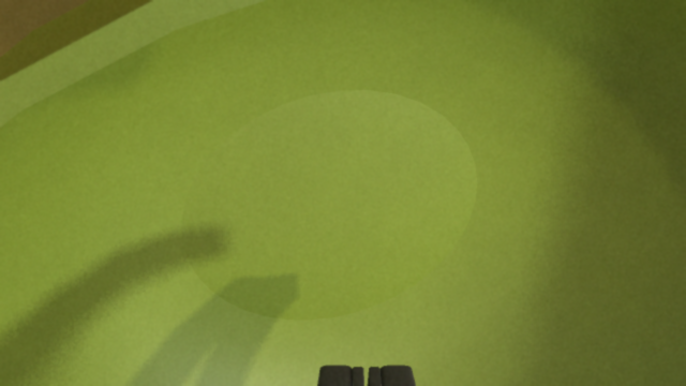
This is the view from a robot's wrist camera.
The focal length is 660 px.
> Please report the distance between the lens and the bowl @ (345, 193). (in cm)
Approx. 15.2 cm
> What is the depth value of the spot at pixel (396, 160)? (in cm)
Approx. 14.9 cm
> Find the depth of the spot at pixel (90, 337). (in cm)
Approx. 14.7 cm
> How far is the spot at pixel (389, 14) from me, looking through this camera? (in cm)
Approx. 11.7 cm
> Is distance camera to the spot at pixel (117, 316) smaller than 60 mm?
No
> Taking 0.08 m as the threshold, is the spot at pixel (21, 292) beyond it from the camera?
Yes
